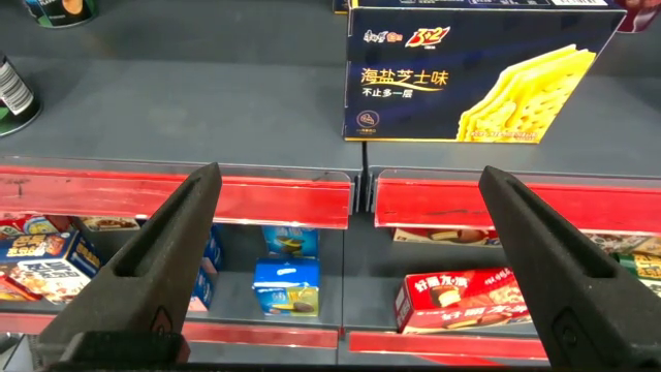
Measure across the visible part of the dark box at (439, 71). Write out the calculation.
Physical size ≈ 15.4 cm
Endpoints: (348, 71), (587, 71)
Size in pixels = 587 - 348 = 239 px
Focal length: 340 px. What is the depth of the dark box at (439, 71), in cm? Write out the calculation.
Depth = focal length · physical size / size in pixels = 340 · 15.4 / 239 = 21.9 cm
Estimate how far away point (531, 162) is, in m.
0.255
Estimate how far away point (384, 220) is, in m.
0.263
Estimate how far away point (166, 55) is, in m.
0.359
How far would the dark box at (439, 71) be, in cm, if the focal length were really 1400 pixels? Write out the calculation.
Depth = focal length · physical size / size in pixels = 1400 · 15.4 / 239 = 90.2 cm
